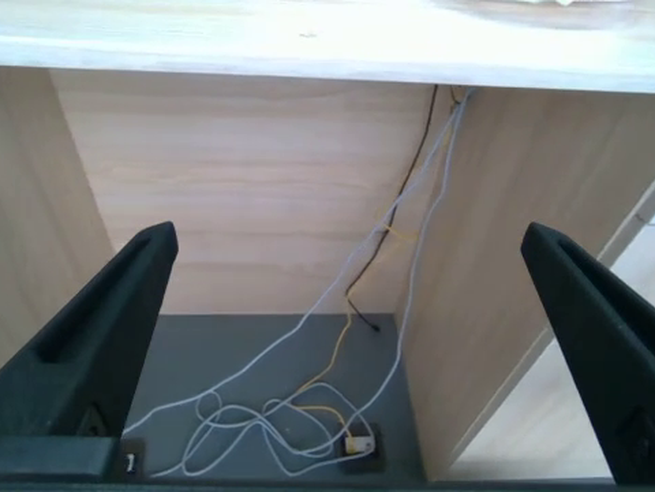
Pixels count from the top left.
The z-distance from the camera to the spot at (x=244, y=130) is 91.7 cm.
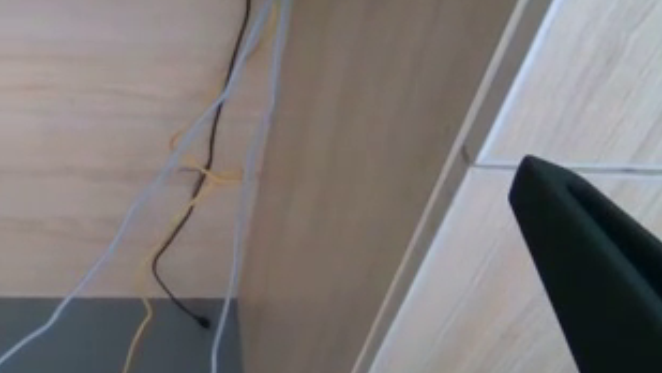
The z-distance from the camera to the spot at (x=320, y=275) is 72.8 cm.
